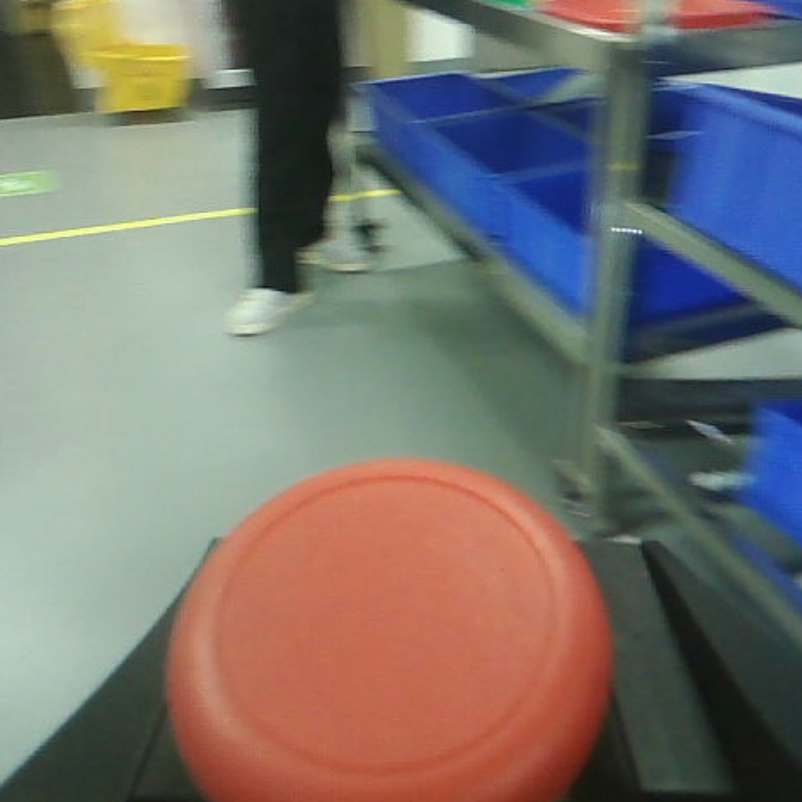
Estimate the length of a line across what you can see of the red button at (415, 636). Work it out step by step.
True size: about 4.0 cm
Edges: (172, 636), (608, 636)
Size in the image = 608 - 172 = 436 px
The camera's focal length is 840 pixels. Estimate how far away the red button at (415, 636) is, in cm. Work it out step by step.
Distance = focal length * true size / size in the image = 840 * 4.0 / 436 = 7.7 cm
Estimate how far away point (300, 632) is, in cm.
7.6
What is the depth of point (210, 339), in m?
2.170
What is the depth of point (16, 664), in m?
1.313
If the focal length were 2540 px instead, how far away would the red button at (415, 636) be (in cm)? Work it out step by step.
Distance = focal length * true size / size in the image = 2540 * 4.0 / 436 = 23.3 cm
